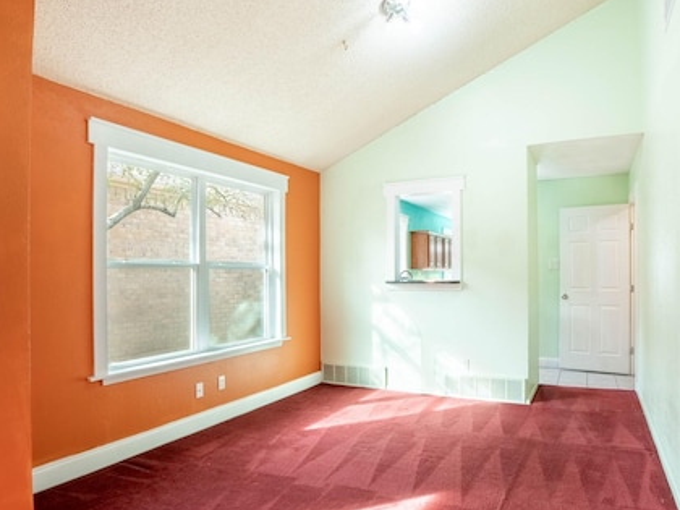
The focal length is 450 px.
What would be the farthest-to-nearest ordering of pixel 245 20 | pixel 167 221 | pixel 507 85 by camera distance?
1. pixel 507 85
2. pixel 167 221
3. pixel 245 20

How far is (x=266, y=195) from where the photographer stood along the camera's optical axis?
4.29m

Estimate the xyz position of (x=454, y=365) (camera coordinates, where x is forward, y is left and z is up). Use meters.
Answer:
(4.11, -1.08, -1.04)

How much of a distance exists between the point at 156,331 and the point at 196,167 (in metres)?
1.22

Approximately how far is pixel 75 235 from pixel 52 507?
56.7 inches

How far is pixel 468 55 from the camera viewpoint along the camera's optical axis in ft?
12.1

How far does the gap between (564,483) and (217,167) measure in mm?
3197

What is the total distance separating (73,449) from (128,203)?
4.98 feet

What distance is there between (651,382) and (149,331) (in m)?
3.58

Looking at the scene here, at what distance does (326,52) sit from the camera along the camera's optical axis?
311cm

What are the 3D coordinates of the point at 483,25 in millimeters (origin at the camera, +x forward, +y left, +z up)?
(3339, -1094, 1737)

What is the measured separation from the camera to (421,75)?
373 centimetres

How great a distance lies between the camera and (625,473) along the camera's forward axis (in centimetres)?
243

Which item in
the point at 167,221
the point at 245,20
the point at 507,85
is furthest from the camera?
the point at 507,85

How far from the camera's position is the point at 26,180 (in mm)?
2031

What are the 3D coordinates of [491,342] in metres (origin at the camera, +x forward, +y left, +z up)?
(3.95, -1.39, -0.80)

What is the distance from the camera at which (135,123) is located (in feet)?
10.1

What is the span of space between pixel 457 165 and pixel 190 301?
2.61 m

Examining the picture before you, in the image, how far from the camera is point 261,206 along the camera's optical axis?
14.0 ft

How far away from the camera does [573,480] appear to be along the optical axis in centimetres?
240

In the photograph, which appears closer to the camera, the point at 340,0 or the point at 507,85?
the point at 340,0

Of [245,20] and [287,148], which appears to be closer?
[245,20]

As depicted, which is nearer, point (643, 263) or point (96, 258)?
point (96, 258)
